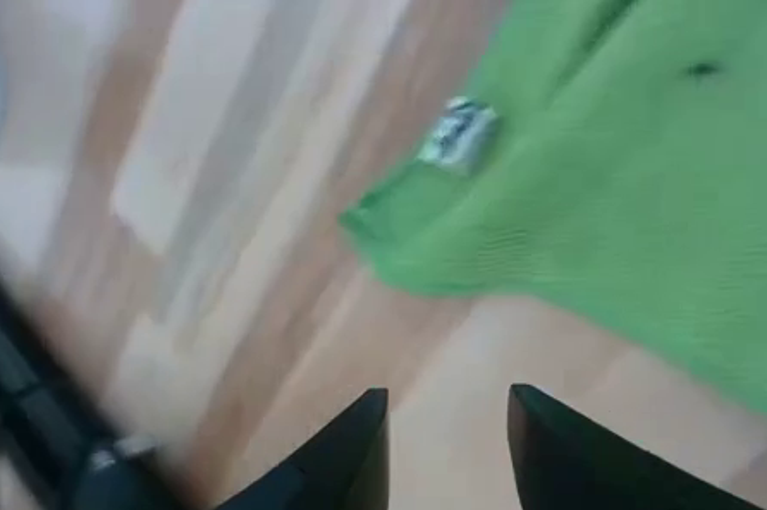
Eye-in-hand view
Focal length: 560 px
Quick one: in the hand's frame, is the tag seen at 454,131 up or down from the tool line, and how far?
2.0in up.
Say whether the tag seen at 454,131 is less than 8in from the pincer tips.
Yes.
